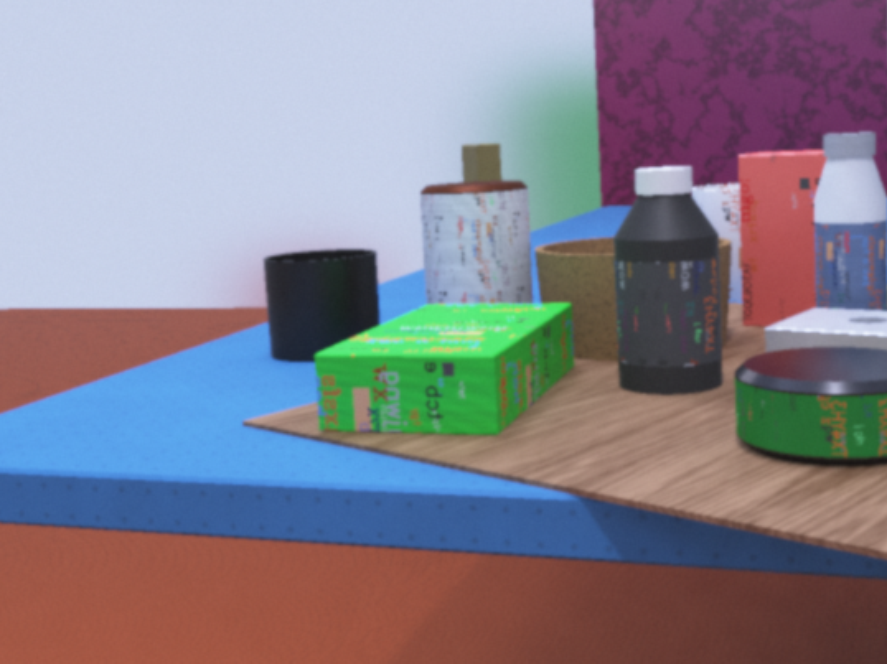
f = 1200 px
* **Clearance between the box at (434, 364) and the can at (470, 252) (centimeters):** 6.2 cm
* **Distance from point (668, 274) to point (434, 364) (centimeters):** 13.8 cm
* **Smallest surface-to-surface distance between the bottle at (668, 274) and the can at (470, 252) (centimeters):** 14.2 cm
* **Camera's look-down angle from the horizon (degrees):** 9 degrees
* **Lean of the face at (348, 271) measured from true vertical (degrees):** 0 degrees
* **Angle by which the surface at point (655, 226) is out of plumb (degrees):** 33 degrees
